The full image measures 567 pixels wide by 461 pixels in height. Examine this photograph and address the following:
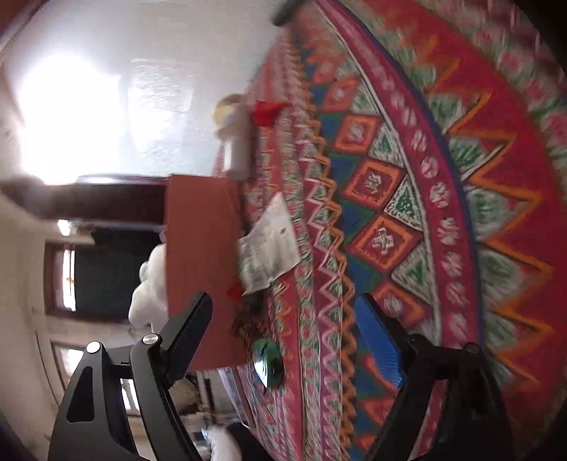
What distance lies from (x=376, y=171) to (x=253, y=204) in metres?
0.18

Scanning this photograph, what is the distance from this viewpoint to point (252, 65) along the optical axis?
14.43 inches

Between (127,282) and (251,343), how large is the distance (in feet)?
6.92

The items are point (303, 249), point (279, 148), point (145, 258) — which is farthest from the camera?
point (145, 258)

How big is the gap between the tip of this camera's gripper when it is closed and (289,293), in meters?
0.06

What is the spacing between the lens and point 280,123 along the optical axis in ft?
0.68

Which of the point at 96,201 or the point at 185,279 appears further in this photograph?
the point at 96,201

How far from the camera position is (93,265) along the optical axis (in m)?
1.55

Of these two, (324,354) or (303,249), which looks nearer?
(324,354)

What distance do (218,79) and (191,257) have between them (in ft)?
1.34

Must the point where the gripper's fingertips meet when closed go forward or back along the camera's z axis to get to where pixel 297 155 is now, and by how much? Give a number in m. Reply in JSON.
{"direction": "forward", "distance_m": 0.049}

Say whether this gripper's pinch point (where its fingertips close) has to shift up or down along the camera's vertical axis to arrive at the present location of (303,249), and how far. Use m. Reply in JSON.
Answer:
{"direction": "up", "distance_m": 0.025}

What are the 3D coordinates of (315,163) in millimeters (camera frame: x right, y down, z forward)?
(27, -53, 156)

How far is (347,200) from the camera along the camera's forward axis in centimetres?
12.7

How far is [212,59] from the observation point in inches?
13.14

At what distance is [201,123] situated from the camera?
22.10 inches

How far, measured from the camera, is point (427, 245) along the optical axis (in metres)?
0.08

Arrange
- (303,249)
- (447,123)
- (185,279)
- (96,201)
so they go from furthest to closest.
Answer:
(96,201), (185,279), (303,249), (447,123)

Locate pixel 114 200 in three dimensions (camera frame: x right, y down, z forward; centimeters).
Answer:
(-132.6, -27.1, 137.0)

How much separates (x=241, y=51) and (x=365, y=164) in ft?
1.36

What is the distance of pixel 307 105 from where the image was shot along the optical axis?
0.16 m

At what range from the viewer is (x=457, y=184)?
6.4cm

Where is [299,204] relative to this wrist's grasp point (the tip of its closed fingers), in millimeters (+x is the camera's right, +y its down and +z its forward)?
(15, -60, 45)

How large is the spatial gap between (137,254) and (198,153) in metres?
1.66

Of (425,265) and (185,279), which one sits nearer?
(425,265)

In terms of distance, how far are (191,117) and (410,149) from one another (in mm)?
615

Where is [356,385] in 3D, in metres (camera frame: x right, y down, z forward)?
(0.048, 0.094, 0.106)
